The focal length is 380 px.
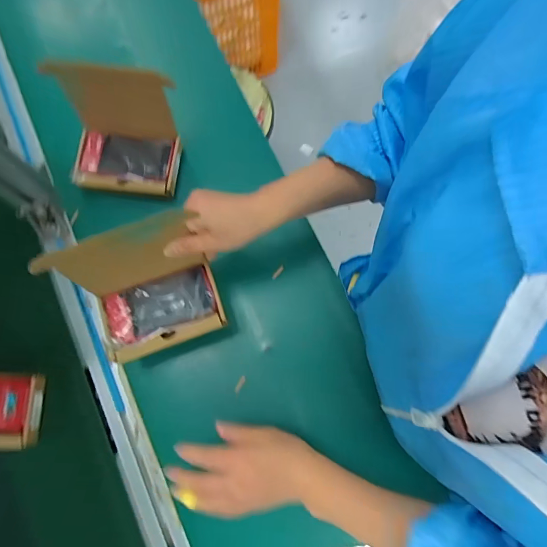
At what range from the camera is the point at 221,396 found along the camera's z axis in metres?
0.472

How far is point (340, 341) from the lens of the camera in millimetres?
482

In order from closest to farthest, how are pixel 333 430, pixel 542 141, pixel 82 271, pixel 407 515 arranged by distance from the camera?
pixel 542 141
pixel 407 515
pixel 82 271
pixel 333 430

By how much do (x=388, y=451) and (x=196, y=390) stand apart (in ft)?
0.782

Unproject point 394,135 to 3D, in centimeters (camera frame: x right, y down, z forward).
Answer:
(11.1, -12.6, 35.3)

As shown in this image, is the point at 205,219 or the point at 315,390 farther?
the point at 315,390

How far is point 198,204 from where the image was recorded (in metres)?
0.376

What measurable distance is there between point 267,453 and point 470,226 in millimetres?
285

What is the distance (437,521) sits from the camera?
0.984 ft

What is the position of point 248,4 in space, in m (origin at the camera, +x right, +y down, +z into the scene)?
(-0.084, -0.920, 1.339)

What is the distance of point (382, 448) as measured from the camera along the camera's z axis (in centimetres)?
42.8

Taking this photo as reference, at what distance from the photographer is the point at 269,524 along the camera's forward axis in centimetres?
44.3

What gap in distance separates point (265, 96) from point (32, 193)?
0.685m

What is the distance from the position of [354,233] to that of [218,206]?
1.178ft

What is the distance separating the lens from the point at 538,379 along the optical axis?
185 mm

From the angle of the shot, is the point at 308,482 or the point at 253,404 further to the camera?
the point at 253,404

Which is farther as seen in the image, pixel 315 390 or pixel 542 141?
pixel 315 390

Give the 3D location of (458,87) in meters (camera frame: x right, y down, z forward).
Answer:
(0.099, -0.100, 0.208)

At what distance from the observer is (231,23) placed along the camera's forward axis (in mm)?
1368

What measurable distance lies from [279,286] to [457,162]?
318 mm

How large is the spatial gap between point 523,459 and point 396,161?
0.869 feet

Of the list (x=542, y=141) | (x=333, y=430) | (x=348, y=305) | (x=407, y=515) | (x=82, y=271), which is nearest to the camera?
(x=542, y=141)

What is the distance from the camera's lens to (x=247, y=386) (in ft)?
1.561
